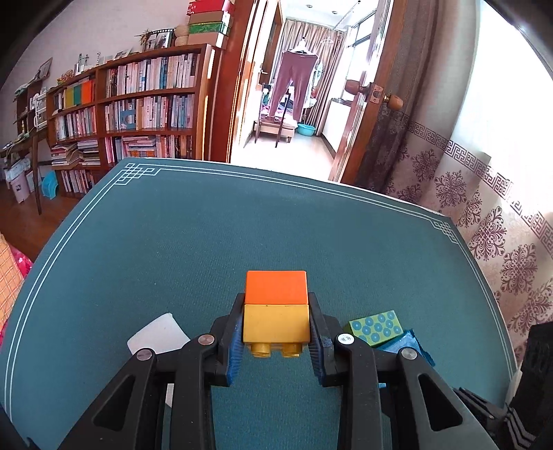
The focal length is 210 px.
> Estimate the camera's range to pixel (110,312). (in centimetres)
Approximately 14.5 centimetres.
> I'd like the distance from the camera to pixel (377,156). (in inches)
Looks like 31.6 inches.
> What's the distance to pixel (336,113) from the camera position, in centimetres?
I'd say 332.5 centimetres.
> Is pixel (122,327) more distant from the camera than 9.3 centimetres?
yes
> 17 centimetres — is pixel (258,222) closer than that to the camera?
no
